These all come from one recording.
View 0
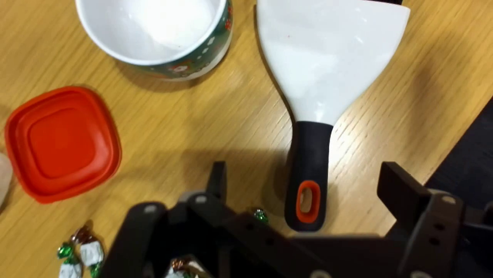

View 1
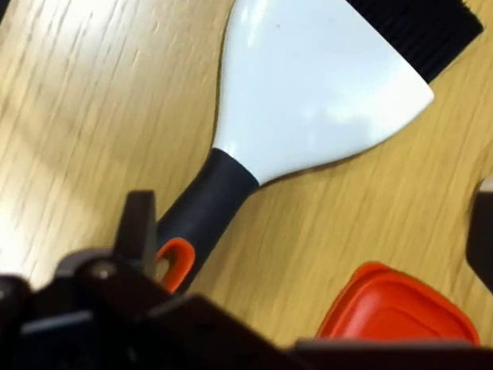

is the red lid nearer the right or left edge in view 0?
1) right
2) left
2)
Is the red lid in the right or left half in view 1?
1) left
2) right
2)
